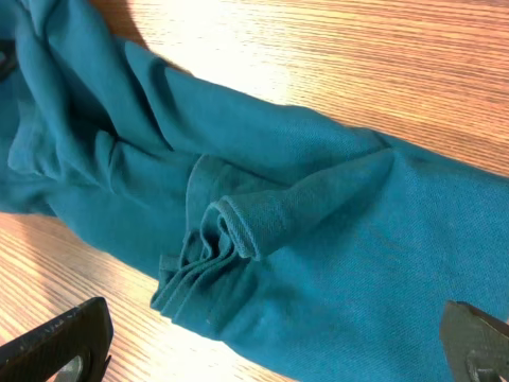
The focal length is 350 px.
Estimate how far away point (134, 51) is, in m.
0.270
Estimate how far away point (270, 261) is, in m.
0.235
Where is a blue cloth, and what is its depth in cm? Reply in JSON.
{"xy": [436, 237], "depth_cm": 20.2}
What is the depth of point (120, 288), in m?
0.304
